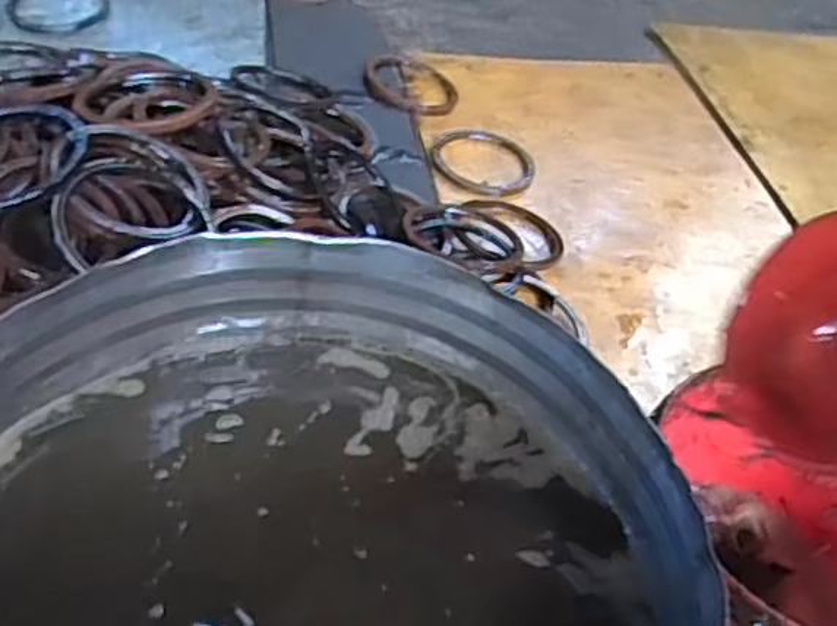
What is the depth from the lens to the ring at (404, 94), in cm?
181.9
